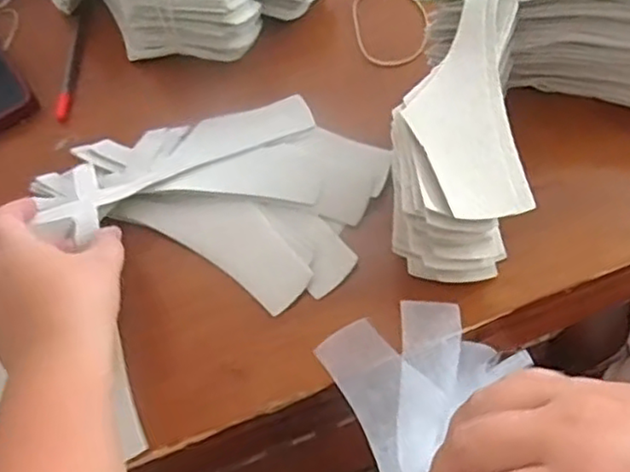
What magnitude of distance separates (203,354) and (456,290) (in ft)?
0.58

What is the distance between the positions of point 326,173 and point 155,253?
0.14 meters

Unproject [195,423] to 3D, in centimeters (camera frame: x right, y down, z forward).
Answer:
(-7.6, 12.0, 43.0)

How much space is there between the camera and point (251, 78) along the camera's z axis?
583 millimetres

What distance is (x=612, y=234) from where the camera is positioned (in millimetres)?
468

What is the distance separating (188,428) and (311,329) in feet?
0.33

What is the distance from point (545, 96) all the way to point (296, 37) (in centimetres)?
22.3

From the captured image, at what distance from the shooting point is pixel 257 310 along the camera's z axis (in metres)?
0.46

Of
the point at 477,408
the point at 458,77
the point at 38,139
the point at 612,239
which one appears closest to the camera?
the point at 477,408

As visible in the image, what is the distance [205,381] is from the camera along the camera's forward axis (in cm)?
44.4

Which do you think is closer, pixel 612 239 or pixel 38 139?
pixel 612 239

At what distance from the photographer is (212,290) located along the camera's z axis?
477 mm

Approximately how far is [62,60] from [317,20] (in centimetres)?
22.5

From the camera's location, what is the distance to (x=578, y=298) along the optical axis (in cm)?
46.0

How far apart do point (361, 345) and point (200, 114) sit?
0.25 meters

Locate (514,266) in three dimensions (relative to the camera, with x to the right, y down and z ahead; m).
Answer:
(0.139, 0.021, 0.456)

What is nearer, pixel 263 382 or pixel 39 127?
pixel 263 382

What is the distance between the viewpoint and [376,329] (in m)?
0.44

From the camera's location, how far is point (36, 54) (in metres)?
0.61

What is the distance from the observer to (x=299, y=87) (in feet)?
1.86

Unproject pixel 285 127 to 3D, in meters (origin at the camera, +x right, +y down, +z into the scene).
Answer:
(-0.023, -0.084, 0.525)

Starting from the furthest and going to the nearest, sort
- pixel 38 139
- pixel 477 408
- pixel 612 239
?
pixel 38 139
pixel 612 239
pixel 477 408

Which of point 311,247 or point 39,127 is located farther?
point 39,127
